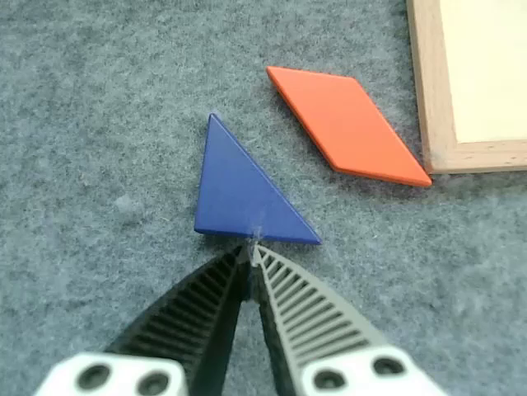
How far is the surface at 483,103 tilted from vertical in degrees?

88 degrees

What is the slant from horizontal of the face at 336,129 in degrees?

2 degrees

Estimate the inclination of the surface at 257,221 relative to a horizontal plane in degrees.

2 degrees

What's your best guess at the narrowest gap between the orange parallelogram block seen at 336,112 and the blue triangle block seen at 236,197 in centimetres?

2 centimeters

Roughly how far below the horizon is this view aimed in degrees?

79 degrees

